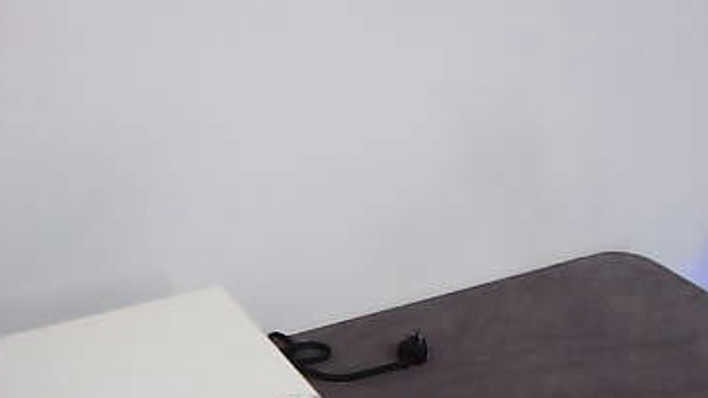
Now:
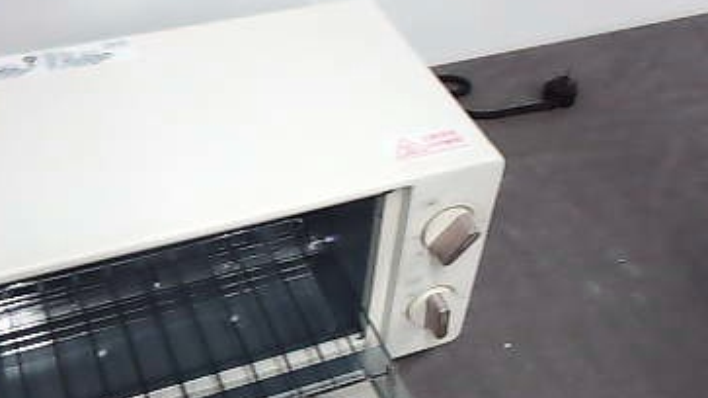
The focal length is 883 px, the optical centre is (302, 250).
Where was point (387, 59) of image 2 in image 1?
[241, 345]
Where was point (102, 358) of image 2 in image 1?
out of view
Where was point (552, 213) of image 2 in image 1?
out of view
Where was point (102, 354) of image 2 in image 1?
out of view
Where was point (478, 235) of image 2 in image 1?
out of view
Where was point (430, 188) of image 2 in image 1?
out of view
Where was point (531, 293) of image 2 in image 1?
out of view
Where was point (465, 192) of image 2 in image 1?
out of view
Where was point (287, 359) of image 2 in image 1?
out of view
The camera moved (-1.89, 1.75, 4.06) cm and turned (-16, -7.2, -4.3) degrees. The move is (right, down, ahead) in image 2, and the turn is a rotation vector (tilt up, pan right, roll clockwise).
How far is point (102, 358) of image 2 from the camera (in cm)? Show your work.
Same point in image 1: out of view, so can't triangulate
Estimated depth: about 63.2 cm
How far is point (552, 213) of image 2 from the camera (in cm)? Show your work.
Same point in image 1: out of view, so can't triangulate
Estimated depth: about 81.9 cm
